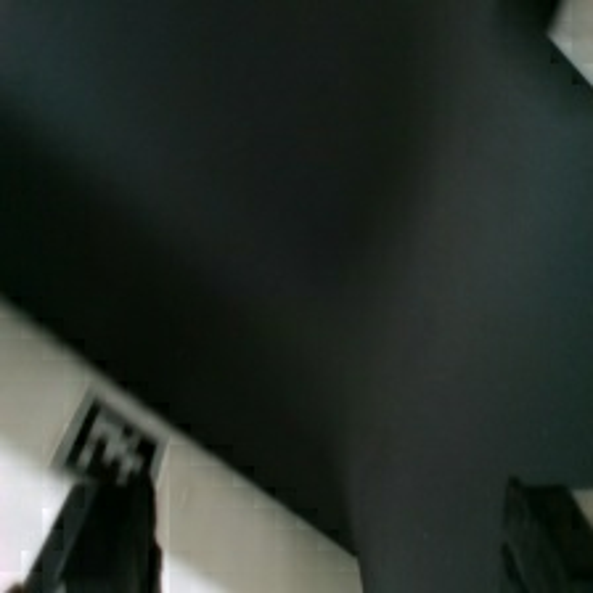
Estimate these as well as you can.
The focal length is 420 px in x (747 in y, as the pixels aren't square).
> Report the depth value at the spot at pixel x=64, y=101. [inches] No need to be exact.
5 in, roughly.
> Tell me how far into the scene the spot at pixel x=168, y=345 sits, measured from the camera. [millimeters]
132 mm.
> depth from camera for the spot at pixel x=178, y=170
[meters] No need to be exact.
Depth: 0.12 m.
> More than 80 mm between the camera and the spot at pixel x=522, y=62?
Yes.
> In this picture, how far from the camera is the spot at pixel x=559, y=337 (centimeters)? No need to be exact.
Maybe 14 cm.
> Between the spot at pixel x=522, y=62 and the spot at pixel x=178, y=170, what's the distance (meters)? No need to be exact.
About 0.10 m, straight-line.
